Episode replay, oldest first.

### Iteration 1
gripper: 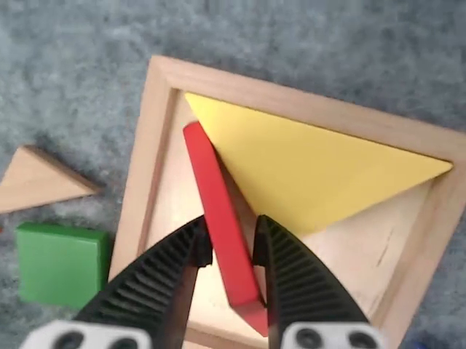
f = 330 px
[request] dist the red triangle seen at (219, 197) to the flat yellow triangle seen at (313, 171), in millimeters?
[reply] 37

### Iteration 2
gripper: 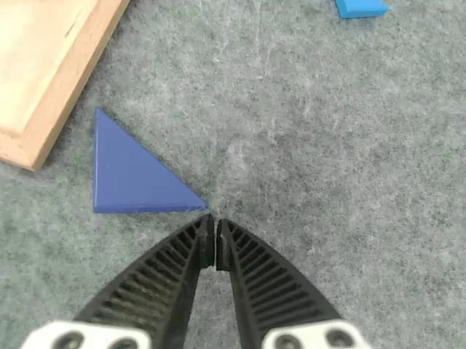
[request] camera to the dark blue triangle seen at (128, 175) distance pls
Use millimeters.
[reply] 145
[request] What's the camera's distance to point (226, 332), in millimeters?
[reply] 150
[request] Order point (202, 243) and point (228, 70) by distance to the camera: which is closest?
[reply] point (202, 243)
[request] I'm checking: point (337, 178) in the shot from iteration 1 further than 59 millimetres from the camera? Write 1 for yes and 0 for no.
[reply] 1

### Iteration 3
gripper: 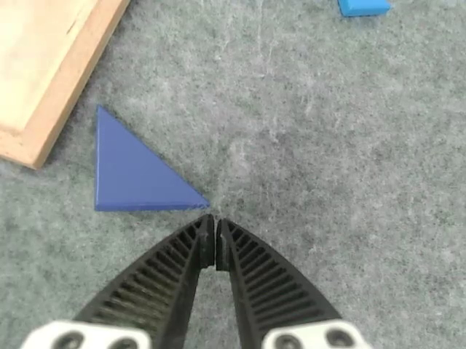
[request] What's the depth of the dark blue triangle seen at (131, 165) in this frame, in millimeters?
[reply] 146
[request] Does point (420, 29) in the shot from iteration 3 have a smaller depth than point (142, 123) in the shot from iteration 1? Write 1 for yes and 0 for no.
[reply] 0
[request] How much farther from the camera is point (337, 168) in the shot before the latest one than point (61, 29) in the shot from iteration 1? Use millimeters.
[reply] 56

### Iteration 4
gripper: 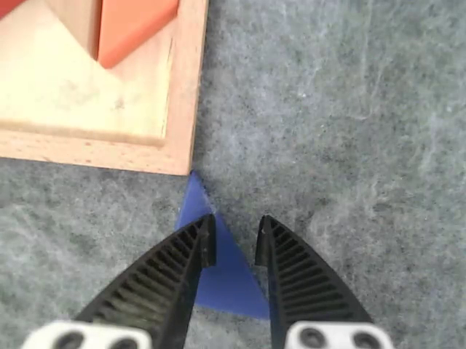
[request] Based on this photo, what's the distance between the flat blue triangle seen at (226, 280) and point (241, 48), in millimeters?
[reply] 93
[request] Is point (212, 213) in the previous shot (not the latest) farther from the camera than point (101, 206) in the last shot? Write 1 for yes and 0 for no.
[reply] 1
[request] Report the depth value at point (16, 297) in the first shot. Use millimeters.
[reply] 166
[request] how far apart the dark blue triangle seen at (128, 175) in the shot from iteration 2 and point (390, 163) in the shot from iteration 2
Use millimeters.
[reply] 152
